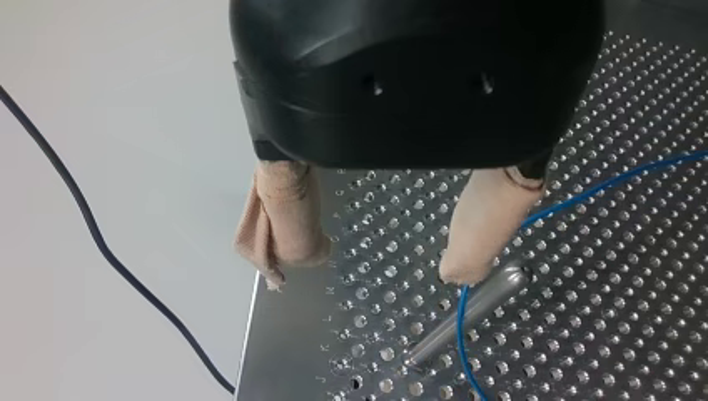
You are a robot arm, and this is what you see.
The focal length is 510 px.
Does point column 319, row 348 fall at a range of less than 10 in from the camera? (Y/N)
N
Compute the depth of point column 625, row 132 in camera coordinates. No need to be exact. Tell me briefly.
Maybe 19 in.
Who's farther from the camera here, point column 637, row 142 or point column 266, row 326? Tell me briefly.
Farther: point column 637, row 142
